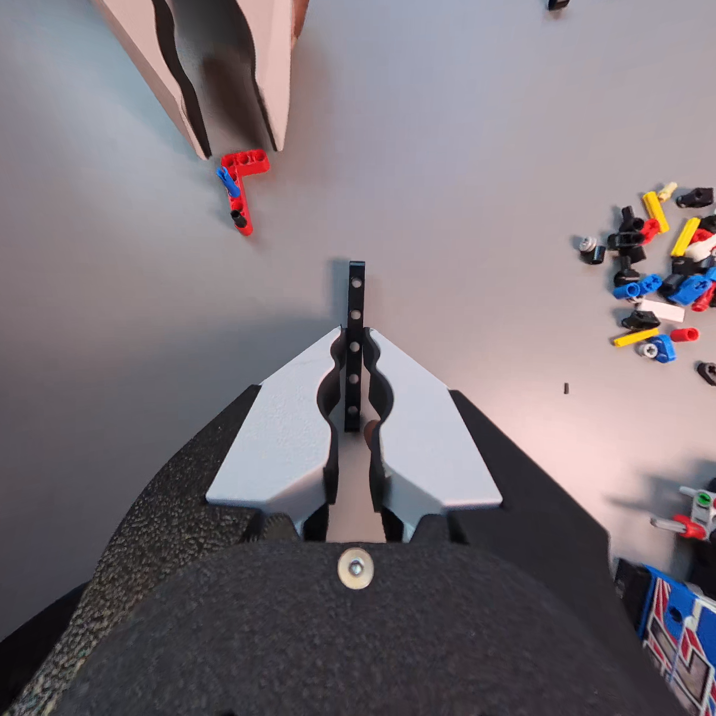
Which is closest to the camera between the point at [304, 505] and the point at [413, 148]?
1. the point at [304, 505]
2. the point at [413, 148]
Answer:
1
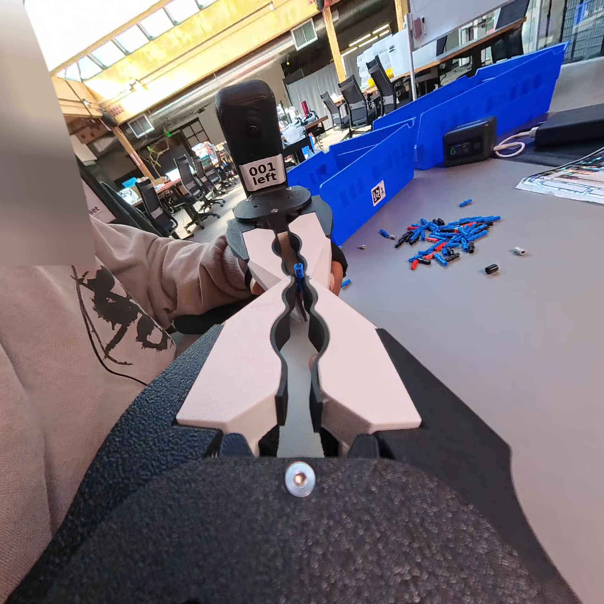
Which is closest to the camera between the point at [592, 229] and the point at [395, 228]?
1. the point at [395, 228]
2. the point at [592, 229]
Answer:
2
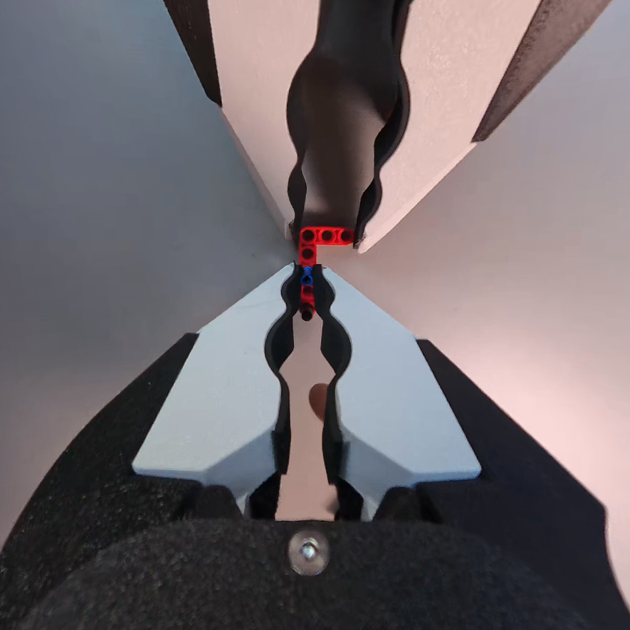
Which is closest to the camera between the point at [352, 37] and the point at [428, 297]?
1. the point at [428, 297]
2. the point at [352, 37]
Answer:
2
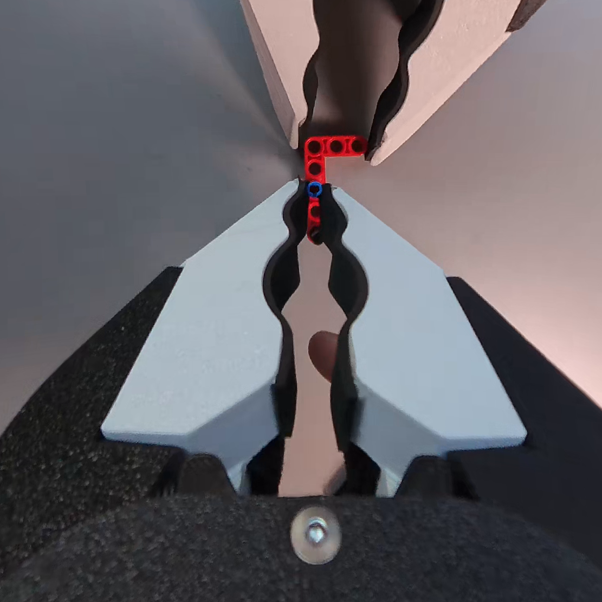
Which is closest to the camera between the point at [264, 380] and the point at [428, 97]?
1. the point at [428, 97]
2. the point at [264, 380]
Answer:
2
